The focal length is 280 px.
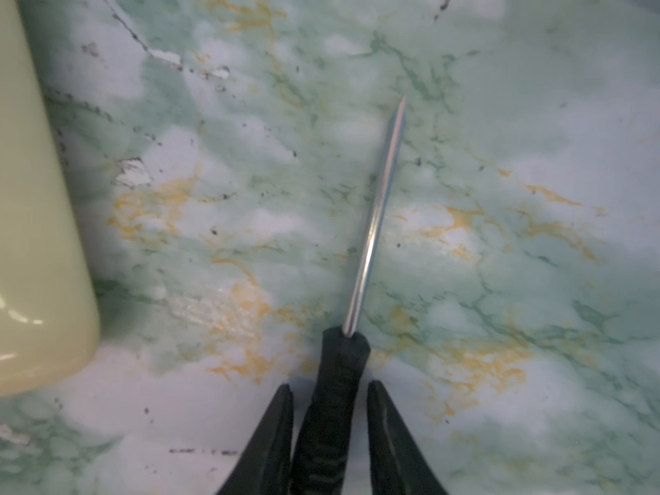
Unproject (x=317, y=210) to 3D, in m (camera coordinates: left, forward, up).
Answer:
(0.004, 0.088, 0.011)

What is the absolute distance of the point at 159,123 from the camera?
0.083 meters

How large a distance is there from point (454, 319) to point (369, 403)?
0.122 ft

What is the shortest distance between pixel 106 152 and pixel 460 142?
0.362ft

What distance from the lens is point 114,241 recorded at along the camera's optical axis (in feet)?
0.288

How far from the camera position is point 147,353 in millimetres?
93

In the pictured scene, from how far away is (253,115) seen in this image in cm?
8.4

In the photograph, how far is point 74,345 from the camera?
0.250 feet

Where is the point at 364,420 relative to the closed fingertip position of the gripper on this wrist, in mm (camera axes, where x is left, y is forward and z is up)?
(-15, 0, -7)

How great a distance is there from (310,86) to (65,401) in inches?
5.09

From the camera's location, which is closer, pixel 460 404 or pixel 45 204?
pixel 45 204

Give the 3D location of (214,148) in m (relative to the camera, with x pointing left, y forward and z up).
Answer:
(0.036, 0.085, 0.029)

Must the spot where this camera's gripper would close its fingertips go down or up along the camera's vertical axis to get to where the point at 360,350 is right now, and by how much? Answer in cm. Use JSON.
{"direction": "up", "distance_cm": 1.8}

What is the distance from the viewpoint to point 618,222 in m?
0.090

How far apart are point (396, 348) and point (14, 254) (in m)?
0.110

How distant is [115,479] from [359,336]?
101 mm

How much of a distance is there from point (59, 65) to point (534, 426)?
18.9 cm

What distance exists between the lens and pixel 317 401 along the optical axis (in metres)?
0.087

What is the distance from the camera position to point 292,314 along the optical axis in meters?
0.092

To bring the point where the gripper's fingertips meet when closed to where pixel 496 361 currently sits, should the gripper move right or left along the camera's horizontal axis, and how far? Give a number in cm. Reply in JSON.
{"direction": "right", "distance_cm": 5.9}

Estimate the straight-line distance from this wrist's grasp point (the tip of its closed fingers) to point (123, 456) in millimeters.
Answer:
73

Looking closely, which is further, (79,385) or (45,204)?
(79,385)

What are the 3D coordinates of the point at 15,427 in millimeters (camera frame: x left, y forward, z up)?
(110, 96, -59)

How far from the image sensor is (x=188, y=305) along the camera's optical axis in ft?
0.299

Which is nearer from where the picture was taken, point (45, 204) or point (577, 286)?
point (45, 204)
